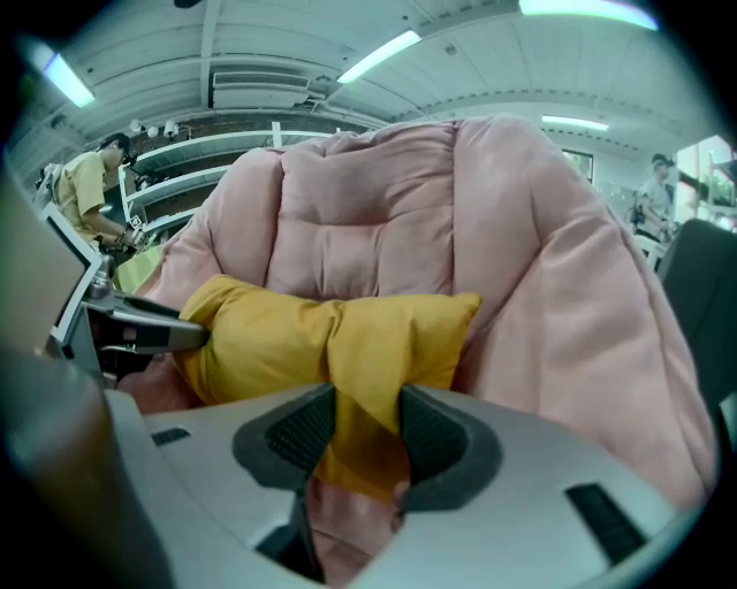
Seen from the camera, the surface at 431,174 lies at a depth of 24.0 cm.
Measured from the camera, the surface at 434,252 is 23.6 cm away.
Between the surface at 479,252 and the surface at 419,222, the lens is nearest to the surface at 479,252.
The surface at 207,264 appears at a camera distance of 24.2 cm.
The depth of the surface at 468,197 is 20.1 cm.
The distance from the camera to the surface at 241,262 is 28.0 cm.
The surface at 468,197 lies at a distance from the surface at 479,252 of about 8.8 cm.
